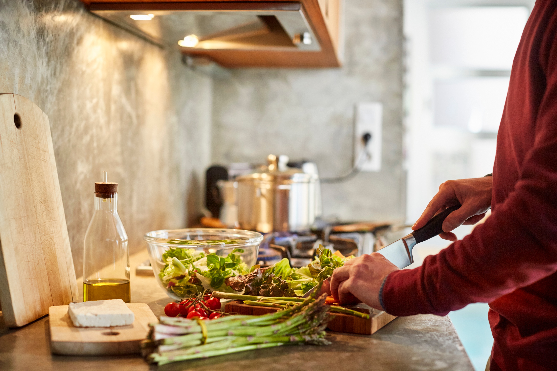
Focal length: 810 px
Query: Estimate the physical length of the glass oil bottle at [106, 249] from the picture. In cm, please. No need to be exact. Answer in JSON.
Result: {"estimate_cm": 22}
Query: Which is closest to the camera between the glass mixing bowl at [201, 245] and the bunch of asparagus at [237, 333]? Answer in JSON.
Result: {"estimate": "bunch of asparagus"}
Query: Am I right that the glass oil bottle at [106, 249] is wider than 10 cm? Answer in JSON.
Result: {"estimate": false}
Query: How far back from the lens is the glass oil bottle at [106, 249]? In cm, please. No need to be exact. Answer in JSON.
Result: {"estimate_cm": 141}
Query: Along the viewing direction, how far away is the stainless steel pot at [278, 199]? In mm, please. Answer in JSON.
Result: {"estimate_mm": 2093}
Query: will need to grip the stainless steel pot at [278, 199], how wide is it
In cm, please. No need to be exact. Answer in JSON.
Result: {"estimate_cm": 21}
